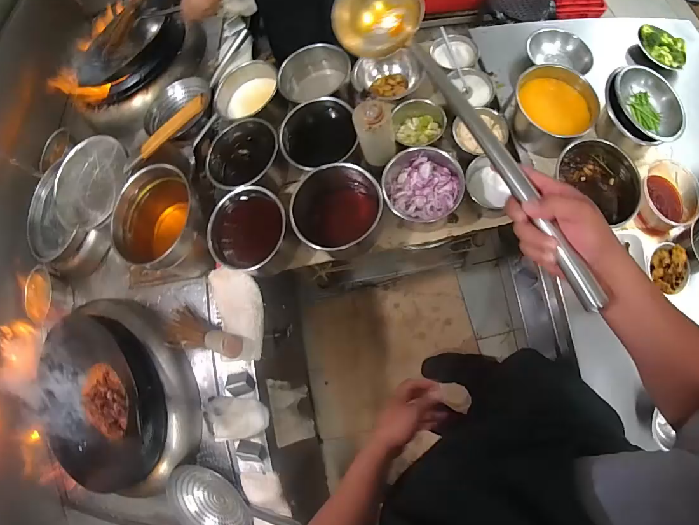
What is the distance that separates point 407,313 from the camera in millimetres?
1584

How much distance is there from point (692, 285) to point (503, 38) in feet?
2.306

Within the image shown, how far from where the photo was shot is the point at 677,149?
65.0 cm

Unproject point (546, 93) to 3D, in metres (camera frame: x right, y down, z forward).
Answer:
(0.395, -0.340, 0.669)

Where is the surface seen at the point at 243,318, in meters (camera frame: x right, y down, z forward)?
(-0.236, 0.126, 0.846)

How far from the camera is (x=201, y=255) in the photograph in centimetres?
92.7

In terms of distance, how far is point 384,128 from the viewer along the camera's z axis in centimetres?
69.4

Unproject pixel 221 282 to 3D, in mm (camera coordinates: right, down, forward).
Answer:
(-300, 51, 881)

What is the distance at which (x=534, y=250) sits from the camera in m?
0.381

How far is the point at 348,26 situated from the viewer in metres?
0.563

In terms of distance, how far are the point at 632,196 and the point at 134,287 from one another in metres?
1.269

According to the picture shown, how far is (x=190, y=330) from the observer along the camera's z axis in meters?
0.926

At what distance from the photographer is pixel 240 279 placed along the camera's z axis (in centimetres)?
87.3

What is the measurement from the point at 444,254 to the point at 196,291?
79.3 cm

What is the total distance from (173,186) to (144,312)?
0.483m

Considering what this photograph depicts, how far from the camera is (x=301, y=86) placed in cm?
93.5

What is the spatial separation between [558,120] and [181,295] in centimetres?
100.1
